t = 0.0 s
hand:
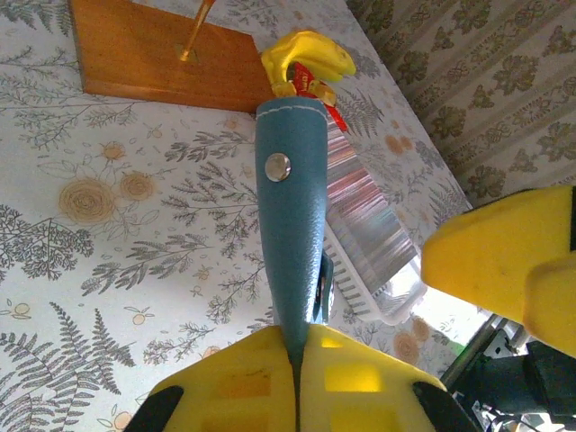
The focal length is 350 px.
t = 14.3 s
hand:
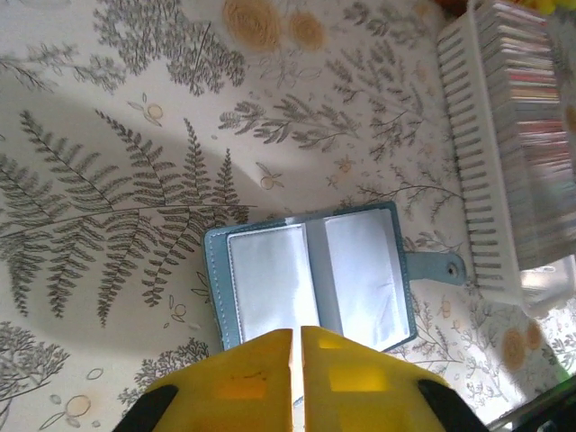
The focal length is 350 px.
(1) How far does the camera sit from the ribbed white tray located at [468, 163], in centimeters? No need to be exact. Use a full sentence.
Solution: From where the picture was taken, the ribbed white tray located at [468, 163] is about 30 cm away.
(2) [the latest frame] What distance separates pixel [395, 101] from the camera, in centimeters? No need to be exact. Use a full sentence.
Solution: The distance from the camera to pixel [395, 101] comes out to 28 cm.
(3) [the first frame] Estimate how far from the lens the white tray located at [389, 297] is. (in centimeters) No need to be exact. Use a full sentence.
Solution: Looking through the camera, the white tray located at [389, 297] is about 36 cm away.
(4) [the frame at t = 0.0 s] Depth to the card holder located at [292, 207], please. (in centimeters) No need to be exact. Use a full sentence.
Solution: The z-distance from the camera to the card holder located at [292, 207] is 8 cm.
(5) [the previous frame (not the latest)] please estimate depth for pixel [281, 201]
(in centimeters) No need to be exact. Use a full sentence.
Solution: The range from the camera to pixel [281, 201] is 8 cm.
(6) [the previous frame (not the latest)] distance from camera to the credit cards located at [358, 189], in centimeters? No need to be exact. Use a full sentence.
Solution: The range from the camera to the credit cards located at [358, 189] is 39 cm.
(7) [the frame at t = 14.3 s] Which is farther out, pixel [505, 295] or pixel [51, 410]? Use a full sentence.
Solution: From the camera's viewpoint, the farther of pixel [505, 295] and pixel [51, 410] is pixel [505, 295].
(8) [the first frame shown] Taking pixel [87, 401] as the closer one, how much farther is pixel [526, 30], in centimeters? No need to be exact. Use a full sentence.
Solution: Compared with pixel [87, 401], pixel [526, 30] is farther from the lens by 35 cm.
